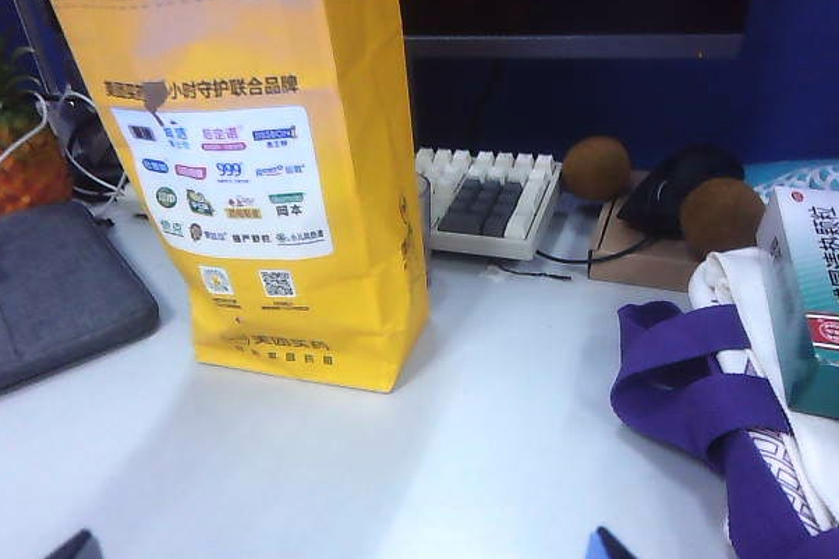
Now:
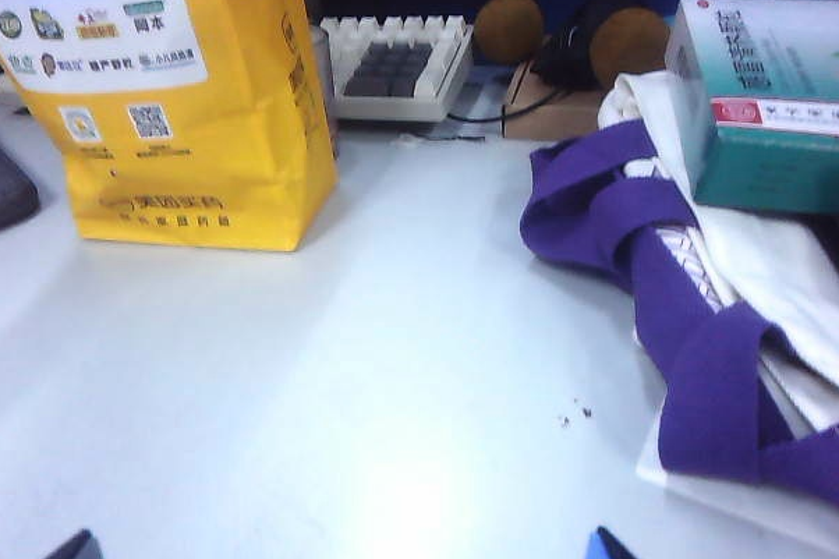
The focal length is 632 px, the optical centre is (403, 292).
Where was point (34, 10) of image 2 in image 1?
[190, 191]
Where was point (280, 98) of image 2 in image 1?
[392, 264]
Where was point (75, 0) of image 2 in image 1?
[228, 188]
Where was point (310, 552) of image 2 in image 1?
out of view
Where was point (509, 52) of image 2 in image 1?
[596, 191]
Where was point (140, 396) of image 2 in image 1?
[252, 543]
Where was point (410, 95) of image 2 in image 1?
[501, 235]
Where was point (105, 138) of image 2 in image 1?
[236, 293]
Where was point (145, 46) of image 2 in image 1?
[283, 226]
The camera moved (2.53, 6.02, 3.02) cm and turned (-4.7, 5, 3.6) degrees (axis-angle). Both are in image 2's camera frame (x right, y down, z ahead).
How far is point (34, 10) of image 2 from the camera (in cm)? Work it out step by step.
Match in image 1: (190, 191)
Lens distortion: small
Corrected for the turn = (190, 191) rotated by (4.7, -5, -3.6) degrees = (114, 149)
Disparity in y = 149 - 10 = 139 px
Pixels from centre = 149 - 292 = -143 px
Depth = (focal length * move down - pixels from centre * move ahead) / disparity = (632 * 6.02 - (-143) * 3.02) / 139 = (3804.64 - (-431.86)) / 139 = 4236.5 / 139 = 30.5 cm
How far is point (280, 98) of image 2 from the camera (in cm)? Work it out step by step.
Match in image 1: (392, 264)
Lens distortion: small
Corrected for the turn = (392, 264) rotated by (4.7, -5, -3.6) degrees = (333, 214)
Disparity in y = 214 - 98 = 116 px
Pixels from centre = 214 - 292 = -78 px
Depth = (focal length * move down - pixels from centre * move ahead) / disparity = (632 * 6.02 - (-78) * 3.02) / 116 = (3804.64 - (-235.56)) / 116 = 4040.2 / 116 = 34.8 cm
